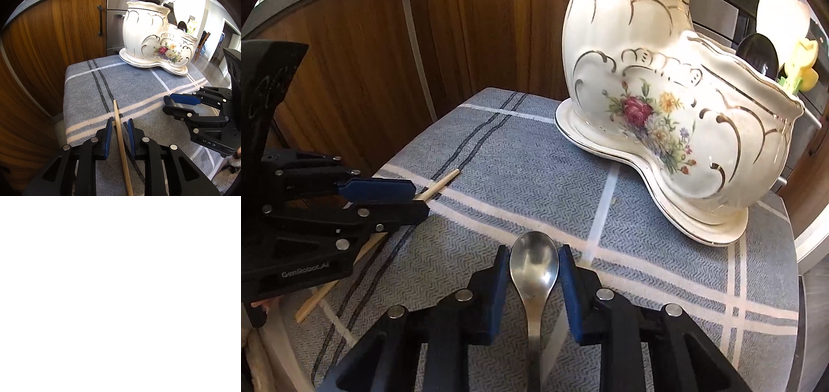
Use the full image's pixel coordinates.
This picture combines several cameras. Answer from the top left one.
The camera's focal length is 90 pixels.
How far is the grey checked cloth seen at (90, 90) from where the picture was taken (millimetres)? about 161 mm
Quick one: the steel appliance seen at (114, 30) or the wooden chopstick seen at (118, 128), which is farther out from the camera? the steel appliance
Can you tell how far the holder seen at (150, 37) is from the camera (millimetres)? about 127 mm
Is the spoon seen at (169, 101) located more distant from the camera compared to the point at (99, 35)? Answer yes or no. no
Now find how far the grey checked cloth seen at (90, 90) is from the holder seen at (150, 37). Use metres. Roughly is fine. about 0.14 m
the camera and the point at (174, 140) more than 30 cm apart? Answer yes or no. no
